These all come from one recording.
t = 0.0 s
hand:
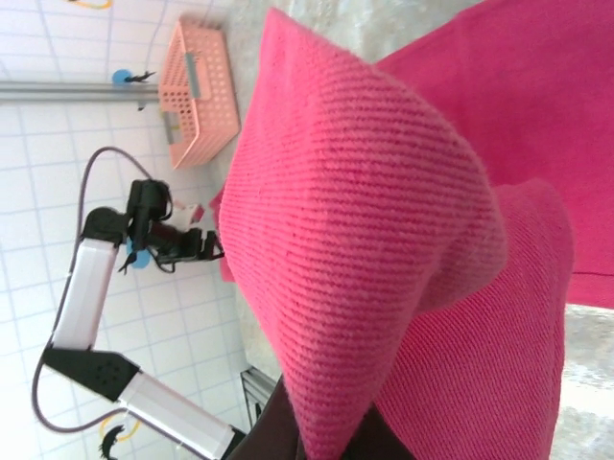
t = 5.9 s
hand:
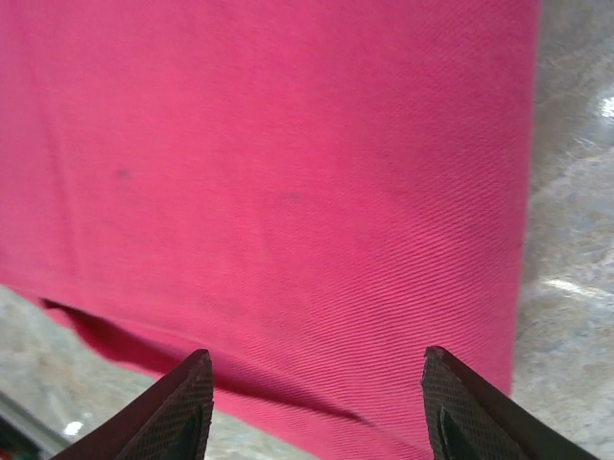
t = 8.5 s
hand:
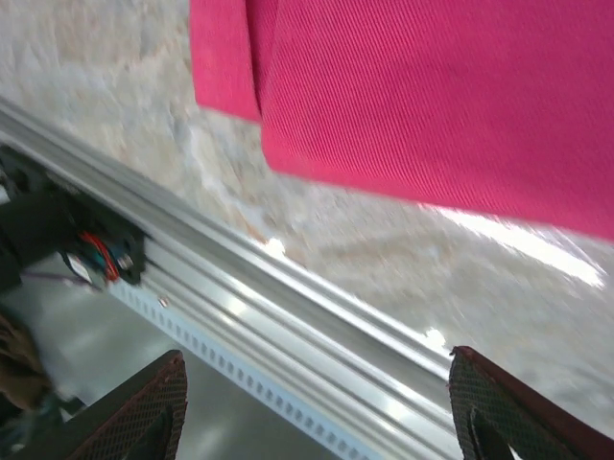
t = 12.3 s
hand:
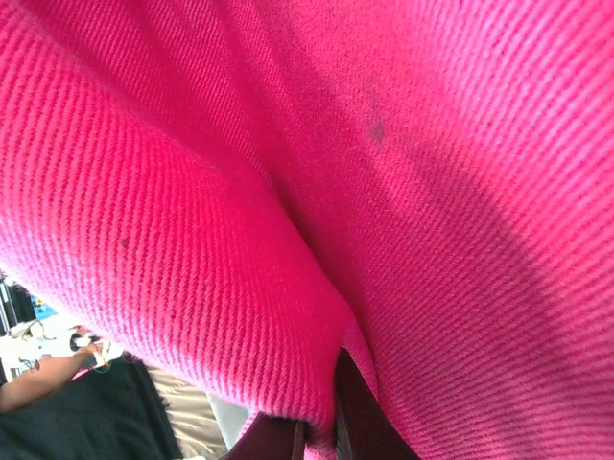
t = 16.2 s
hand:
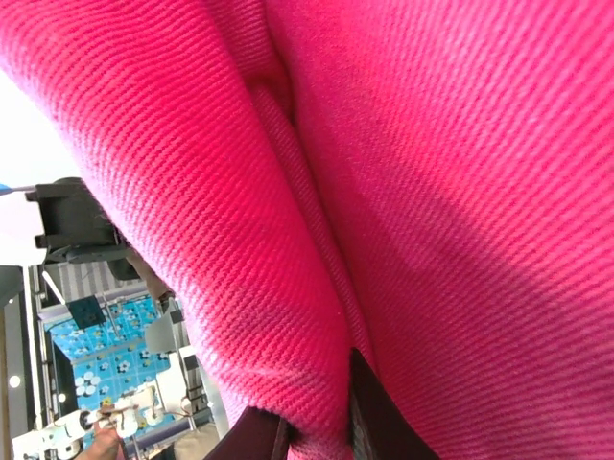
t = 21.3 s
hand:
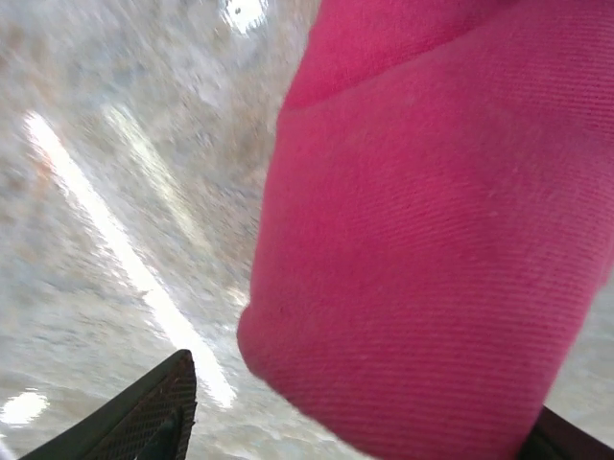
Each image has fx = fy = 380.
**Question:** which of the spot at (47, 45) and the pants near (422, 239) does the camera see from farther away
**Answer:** the spot at (47, 45)

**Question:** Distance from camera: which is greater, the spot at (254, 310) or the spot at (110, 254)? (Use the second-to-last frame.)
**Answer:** the spot at (110, 254)

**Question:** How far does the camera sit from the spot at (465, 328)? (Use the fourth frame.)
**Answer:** 3.2 inches

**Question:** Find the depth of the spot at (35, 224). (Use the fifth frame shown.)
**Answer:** 14.2 inches

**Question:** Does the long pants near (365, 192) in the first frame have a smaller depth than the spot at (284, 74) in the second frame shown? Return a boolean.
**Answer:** true

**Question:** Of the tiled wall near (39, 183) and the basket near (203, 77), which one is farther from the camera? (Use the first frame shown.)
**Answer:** the tiled wall

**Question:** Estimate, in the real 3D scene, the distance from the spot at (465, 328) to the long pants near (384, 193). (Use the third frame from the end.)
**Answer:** 1.4 inches

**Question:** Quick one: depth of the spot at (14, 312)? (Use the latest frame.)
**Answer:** 6.7 inches

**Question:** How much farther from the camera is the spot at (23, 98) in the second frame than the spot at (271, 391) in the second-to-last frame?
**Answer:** 6.6 inches

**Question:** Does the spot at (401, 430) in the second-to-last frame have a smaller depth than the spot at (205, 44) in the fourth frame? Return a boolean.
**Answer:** true

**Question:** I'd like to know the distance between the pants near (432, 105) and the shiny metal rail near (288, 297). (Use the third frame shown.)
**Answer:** 6.7 inches

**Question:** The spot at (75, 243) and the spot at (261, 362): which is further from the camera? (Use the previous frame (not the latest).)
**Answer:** the spot at (75, 243)

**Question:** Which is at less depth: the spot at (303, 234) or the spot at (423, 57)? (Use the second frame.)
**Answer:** the spot at (423, 57)

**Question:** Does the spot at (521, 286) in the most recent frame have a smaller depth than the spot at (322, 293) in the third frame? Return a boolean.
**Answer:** true

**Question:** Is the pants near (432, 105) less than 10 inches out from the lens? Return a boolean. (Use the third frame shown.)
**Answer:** true

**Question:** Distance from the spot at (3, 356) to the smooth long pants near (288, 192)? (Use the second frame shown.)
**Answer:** 16.7 inches

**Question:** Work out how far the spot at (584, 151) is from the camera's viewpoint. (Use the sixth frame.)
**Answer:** 2.8 inches

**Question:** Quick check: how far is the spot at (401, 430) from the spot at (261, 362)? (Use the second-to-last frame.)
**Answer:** 1.0 inches

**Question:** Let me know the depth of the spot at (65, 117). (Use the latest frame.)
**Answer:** 6.2 inches

